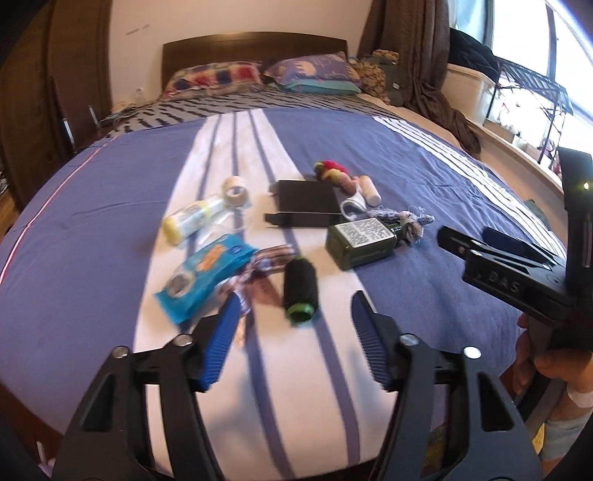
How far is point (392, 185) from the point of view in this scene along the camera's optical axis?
34.9 centimetres

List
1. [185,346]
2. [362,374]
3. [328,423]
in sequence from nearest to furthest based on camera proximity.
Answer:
1. [185,346]
2. [328,423]
3. [362,374]

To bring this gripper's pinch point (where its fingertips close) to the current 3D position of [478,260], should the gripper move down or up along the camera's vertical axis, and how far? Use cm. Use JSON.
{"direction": "up", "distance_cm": 2.1}

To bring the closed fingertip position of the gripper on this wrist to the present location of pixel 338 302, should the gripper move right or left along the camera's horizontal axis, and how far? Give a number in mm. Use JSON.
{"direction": "right", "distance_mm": 34}

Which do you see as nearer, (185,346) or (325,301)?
(185,346)

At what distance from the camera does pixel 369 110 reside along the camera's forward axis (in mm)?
988

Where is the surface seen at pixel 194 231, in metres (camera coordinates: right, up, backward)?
(-0.114, 0.009, -0.234)

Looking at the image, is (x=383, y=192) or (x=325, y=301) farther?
(x=383, y=192)

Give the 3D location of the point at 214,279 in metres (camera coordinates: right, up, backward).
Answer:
(-0.067, -0.033, -0.173)

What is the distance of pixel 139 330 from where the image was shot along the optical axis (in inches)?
5.86

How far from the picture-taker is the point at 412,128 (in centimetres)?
79.9

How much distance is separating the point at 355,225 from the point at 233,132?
18.23 inches

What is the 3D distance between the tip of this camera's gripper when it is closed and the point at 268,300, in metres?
0.060

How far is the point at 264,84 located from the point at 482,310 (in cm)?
162.4

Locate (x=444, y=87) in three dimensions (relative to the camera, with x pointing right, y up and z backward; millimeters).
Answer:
(928, 957, -981)

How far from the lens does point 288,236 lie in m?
0.245

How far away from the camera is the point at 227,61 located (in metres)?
1.273

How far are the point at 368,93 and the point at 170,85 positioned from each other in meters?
1.385

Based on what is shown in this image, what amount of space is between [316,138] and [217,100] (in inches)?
36.03

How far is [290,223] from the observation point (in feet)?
0.837

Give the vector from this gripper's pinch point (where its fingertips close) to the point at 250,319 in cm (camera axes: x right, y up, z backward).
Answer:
(-3.7, -2.8, -3.9)

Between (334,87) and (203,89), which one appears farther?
(334,87)

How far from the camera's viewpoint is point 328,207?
0.258 metres

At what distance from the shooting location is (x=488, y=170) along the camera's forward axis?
572mm

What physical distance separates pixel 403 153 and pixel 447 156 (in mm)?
214

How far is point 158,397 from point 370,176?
406 millimetres

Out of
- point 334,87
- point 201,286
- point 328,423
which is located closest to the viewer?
point 328,423
